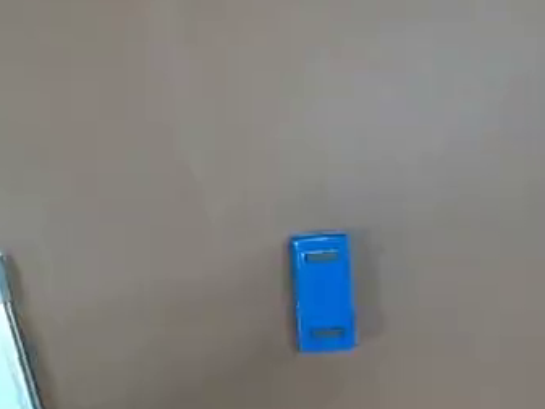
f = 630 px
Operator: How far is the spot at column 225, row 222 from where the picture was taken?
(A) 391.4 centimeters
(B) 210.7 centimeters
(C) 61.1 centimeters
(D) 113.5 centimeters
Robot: C
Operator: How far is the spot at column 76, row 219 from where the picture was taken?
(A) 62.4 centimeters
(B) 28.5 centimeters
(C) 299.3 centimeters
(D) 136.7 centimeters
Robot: A
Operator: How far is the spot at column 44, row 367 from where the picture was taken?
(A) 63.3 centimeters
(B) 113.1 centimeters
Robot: A
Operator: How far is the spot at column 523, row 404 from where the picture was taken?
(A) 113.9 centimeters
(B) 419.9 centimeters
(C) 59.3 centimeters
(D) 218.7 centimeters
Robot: C
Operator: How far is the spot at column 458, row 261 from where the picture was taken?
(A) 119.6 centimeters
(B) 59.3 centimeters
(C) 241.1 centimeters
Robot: B
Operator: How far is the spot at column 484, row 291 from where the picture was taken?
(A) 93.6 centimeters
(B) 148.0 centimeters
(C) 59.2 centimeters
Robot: C
